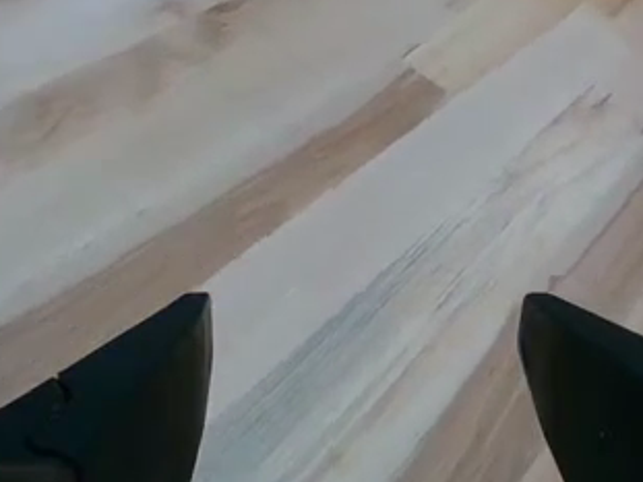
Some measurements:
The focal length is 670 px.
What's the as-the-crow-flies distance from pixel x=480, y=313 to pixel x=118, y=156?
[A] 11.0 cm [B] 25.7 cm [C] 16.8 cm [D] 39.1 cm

[C]

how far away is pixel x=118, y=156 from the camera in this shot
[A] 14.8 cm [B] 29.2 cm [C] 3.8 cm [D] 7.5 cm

[B]

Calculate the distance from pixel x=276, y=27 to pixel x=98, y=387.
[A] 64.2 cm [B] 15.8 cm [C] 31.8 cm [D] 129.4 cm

[C]

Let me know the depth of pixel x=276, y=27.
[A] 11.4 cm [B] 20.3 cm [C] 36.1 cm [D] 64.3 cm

[C]

